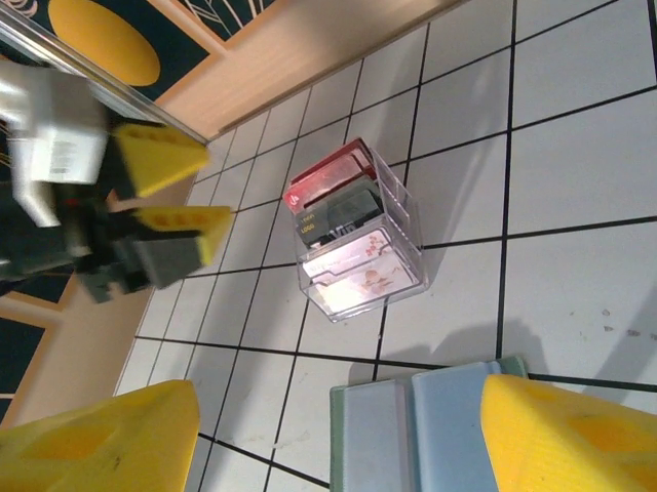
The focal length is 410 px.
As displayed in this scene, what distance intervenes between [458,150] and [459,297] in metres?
0.142

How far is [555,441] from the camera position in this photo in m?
0.063

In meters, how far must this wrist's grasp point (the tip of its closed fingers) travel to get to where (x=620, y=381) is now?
0.209

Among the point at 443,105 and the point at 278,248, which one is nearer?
the point at 443,105

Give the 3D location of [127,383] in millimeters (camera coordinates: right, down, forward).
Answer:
(-313, 209, 628)

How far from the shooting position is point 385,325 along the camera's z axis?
34.5 cm

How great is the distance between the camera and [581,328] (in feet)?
0.805

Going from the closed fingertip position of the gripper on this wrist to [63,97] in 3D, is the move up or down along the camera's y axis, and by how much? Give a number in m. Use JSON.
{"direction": "up", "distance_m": 0.105}

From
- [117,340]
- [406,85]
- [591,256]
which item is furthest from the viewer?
[117,340]

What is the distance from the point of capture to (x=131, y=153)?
0.272 metres

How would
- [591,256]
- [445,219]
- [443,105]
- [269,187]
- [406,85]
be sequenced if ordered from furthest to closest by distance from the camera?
1. [269,187]
2. [406,85]
3. [443,105]
4. [445,219]
5. [591,256]

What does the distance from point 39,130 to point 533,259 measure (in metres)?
0.297

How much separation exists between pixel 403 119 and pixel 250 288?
0.880 feet

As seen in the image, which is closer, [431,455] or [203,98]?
[431,455]

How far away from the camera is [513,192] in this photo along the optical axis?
12.35 inches

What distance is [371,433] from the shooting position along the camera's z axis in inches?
11.87

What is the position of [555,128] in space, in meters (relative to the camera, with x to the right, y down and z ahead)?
(0.176, -0.094, 0.311)

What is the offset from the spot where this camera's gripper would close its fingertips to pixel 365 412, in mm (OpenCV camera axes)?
(27, 91, 220)

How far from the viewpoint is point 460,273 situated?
1.040 feet

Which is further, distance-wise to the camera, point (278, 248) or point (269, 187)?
point (269, 187)

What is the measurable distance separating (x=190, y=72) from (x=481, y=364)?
67.4 cm

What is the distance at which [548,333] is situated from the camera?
25.6cm

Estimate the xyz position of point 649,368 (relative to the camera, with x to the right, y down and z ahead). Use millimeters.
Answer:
(173, 64, 216)

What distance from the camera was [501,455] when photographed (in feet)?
0.272

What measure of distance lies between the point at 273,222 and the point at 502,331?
33.0 centimetres

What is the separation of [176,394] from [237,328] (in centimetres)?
41.8

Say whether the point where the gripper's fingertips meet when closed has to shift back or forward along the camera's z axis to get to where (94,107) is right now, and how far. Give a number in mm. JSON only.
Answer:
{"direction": "forward", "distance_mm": 103}
